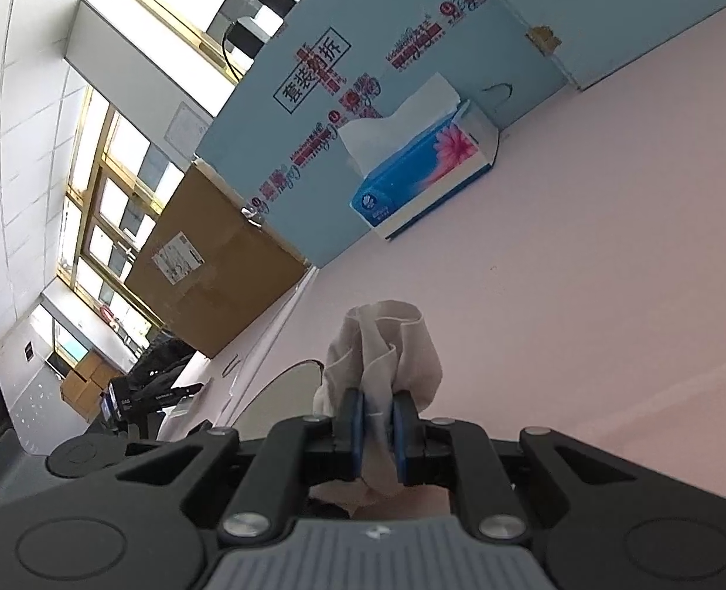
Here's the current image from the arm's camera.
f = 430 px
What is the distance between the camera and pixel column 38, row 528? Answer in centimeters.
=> 4.3
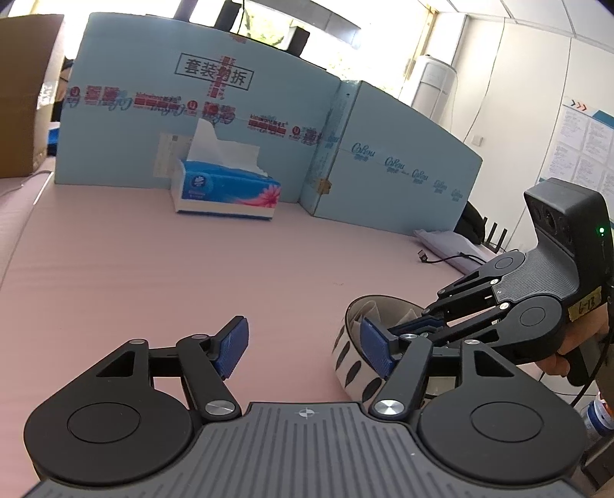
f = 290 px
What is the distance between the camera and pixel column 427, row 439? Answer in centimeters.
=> 4.5
